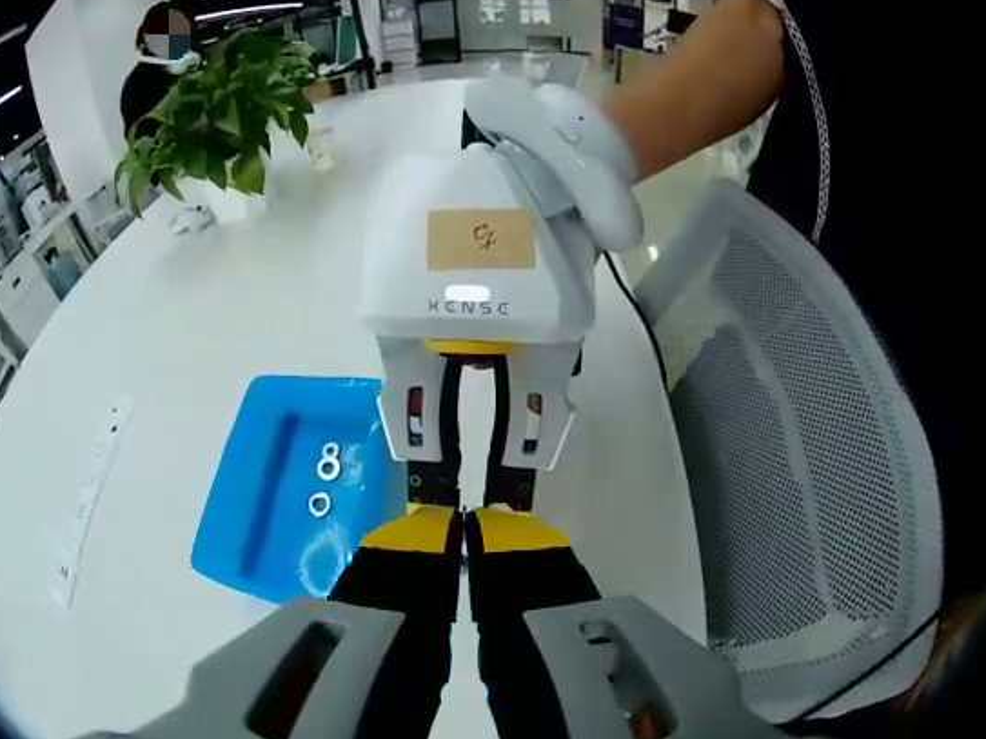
Based on the photo, the length of the tan sticker located at (463, 238) is estimated at 2.5 cm.
The direct distance between the blue tray located at (262, 543) and the small washer located at (318, 502) works out to 5.9 cm.
As far as I can tell, the tan sticker located at (463, 238) is 8.8 cm from the camera.
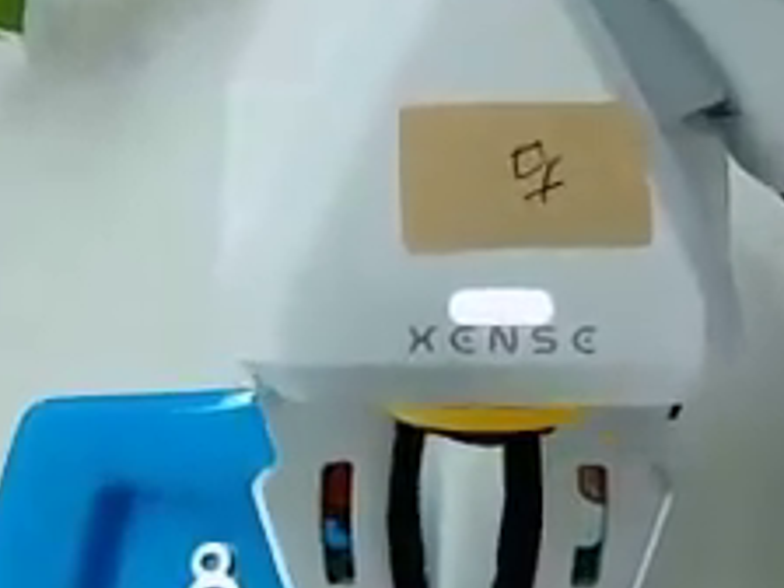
As far as I can tell, the tan sticker located at (495, 180) is 7.1 cm from the camera.
